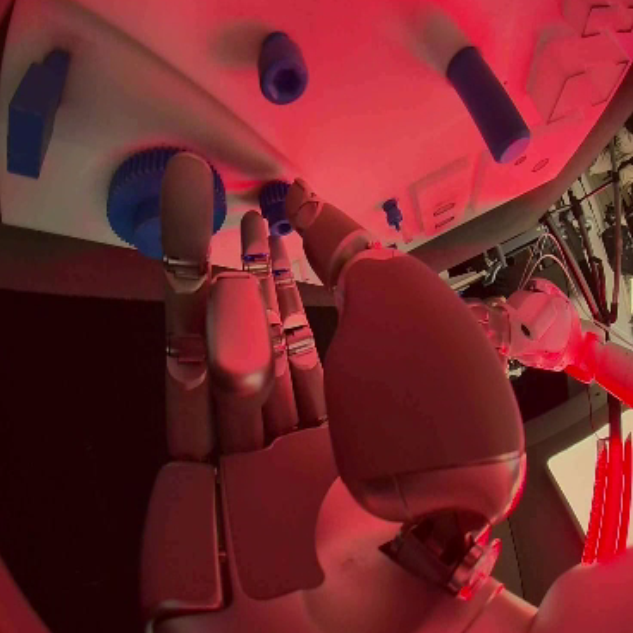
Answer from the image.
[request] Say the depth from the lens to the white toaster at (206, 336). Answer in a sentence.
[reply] I can't spot any white toaster.
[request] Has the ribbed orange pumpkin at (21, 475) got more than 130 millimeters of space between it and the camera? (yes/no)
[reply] There isn't a ribbed orange pumpkin in this view.
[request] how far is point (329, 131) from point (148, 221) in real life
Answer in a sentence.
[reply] My estimate is 85 millimeters.
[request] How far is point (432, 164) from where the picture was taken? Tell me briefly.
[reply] Around 138 millimeters.
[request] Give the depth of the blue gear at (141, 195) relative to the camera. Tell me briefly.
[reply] Close to 81 millimeters.
